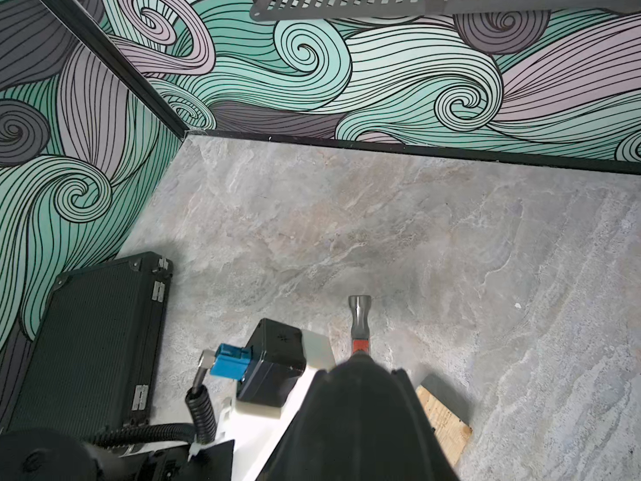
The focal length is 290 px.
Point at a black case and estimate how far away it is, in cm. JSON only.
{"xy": [85, 393], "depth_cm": 44.6}
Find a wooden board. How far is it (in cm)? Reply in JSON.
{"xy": [453, 432], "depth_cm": 39.6}
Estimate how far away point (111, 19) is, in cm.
56.5
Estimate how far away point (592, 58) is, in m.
0.413
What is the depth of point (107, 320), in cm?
49.6
